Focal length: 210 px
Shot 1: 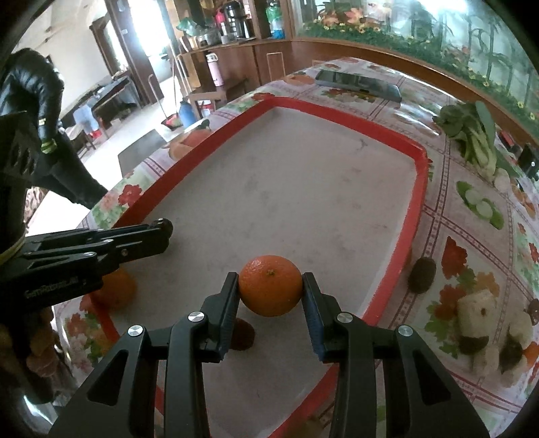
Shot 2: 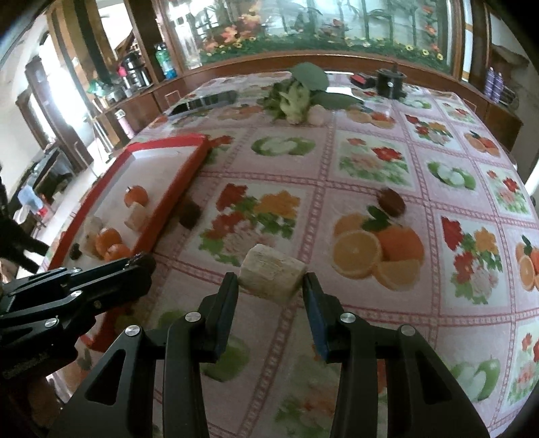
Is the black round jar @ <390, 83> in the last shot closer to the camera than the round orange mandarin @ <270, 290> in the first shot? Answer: No.
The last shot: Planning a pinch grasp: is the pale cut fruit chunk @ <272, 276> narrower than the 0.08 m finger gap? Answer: Yes.
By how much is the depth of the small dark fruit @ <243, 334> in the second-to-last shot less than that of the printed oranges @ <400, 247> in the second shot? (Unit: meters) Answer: 0.045
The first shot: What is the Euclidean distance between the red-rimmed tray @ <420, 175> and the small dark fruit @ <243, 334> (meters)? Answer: 0.190
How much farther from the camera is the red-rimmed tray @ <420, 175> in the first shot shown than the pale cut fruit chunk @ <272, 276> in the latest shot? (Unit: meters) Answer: 0.040
